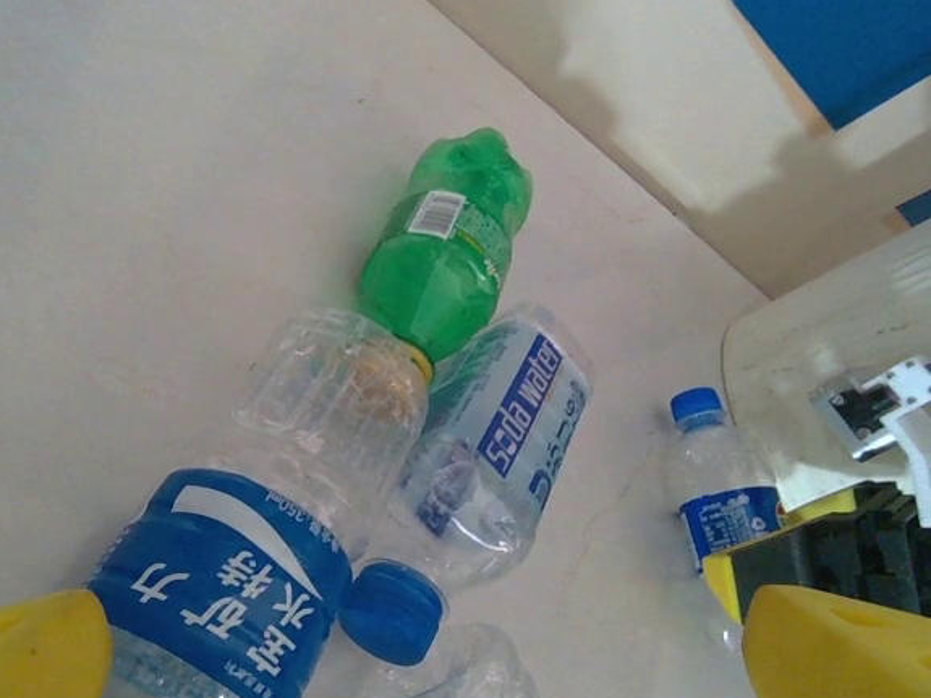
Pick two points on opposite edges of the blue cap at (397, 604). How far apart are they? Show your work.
Real size ≈ 3.0 cm
Endpoints: (369, 651), (417, 572)
Size in the image = sqrt((417 - 369)^2 + (651 - 572)^2) = 92 px
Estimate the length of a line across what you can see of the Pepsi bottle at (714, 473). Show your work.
Real size ≈ 6.3 cm
Endpoints: (667, 491), (762, 455)
Size in the image = sqrt((762 - 667)^2 + (491 - 455)^2) = 102 px
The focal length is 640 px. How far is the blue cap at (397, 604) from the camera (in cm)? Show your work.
Depth = focal length * real size / size in the image = 640 * 3.0 / 92 = 20.9 cm
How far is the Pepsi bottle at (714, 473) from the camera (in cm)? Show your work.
Depth = focal length * real size / size in the image = 640 * 6.3 / 102 = 39.5 cm
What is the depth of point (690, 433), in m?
0.410
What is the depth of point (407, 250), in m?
0.257
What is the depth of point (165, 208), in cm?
24.6
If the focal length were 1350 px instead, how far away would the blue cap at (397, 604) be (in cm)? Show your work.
Depth = focal length * real size / size in the image = 1350 * 3.0 / 92 = 44.0 cm
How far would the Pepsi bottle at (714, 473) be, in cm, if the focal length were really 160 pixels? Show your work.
Depth = focal length * real size / size in the image = 160 * 6.3 / 102 = 9.9 cm
